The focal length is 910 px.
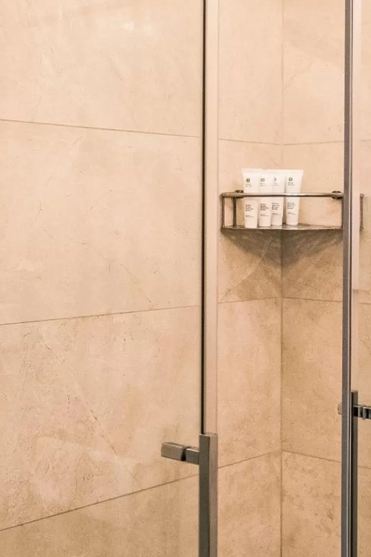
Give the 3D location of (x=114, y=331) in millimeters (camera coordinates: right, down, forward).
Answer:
(-81, 60, 1052)

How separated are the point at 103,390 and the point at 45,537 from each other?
17 centimetres

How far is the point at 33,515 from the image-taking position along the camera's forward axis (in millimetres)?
998

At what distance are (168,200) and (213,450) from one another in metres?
0.31

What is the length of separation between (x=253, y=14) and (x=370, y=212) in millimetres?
369

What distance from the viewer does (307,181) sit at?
4.62 feet

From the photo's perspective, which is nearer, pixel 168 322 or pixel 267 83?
pixel 168 322

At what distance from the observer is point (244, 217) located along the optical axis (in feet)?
4.43

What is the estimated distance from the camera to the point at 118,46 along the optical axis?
102 centimetres

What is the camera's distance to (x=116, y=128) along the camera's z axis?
1.03 meters

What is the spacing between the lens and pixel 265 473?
1522 mm

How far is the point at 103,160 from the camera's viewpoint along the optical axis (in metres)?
1.02

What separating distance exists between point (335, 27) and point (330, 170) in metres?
0.22

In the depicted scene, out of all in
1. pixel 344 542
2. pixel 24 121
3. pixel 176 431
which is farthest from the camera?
pixel 344 542

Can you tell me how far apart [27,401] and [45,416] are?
0.03 metres

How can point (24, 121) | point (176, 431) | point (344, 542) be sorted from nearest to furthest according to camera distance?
point (24, 121) → point (176, 431) → point (344, 542)

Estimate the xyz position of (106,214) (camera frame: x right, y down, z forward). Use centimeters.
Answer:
(-9, -7, 103)

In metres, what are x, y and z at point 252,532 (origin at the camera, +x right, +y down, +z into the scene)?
(0.11, 0.40, 1.52)

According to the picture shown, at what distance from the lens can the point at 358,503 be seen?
1368 millimetres

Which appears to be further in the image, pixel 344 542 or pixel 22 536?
pixel 344 542

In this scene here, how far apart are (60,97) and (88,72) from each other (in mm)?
48

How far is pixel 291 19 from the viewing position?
1416 mm

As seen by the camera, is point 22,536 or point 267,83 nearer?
point 22,536
